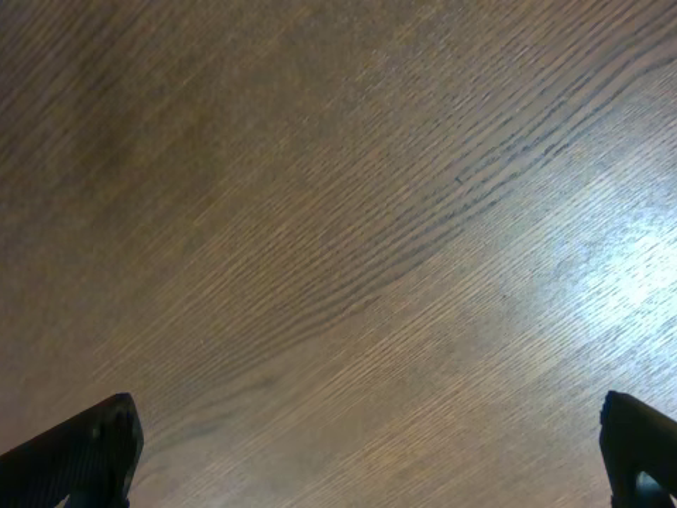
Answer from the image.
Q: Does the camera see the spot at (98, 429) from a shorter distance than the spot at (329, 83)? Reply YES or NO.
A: YES
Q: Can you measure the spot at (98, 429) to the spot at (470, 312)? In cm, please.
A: 20.7 cm
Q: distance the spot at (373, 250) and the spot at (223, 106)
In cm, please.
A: 10.6 cm
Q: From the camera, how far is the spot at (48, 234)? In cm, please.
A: 25.3 cm
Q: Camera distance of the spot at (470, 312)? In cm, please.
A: 25.5 cm
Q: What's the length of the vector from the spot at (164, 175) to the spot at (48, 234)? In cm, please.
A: 7.4 cm
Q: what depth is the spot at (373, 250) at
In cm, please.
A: 24.8 cm
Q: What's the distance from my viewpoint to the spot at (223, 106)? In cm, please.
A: 23.1 cm
